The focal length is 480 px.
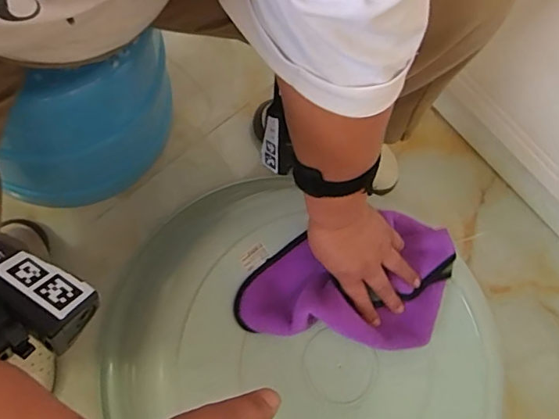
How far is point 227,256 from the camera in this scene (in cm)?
55.0

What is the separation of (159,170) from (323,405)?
1.323 ft

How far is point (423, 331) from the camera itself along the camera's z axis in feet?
1.787

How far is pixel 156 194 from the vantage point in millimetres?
703

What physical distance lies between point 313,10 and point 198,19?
0.790ft

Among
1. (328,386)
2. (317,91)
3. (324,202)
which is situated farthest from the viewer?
(328,386)

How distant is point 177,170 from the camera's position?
72.6 centimetres

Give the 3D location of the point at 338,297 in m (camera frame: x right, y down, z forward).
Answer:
(0.061, 0.093, 0.509)

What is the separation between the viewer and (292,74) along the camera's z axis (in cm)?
30.5

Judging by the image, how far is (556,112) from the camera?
0.677 meters

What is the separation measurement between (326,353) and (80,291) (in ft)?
1.210

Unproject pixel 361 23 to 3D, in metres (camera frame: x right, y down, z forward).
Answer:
(0.041, -0.093, 0.242)

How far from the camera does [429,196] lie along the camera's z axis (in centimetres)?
79.5

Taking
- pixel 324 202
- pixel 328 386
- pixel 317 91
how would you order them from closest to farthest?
pixel 317 91, pixel 324 202, pixel 328 386

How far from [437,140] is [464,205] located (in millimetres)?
123

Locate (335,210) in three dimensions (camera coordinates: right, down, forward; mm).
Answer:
(52, 1, 459)

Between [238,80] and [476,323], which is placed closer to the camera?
[476,323]

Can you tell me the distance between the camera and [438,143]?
0.843 metres

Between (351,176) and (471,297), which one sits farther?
(471,297)

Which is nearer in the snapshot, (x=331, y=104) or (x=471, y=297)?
(x=331, y=104)

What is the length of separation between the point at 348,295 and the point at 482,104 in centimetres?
42.4

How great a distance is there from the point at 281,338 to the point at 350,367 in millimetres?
86

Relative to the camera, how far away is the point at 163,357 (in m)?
0.504
